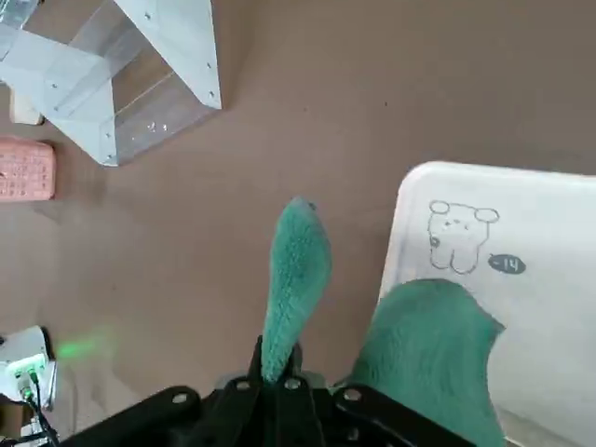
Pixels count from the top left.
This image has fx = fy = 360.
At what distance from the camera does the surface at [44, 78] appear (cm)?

The camera is 65.8 cm from the surface at [44, 78].

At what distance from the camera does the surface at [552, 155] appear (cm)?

The camera is 28.5 cm from the surface at [552, 155].

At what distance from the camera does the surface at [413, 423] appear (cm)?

The camera is 8.9 cm from the surface at [413, 423].

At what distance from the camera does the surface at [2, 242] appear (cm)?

The camera is 133.8 cm from the surface at [2, 242].

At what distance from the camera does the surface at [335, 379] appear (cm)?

The camera is 41.4 cm from the surface at [335, 379].

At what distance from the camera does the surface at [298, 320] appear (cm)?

The camera is 13.6 cm from the surface at [298, 320].

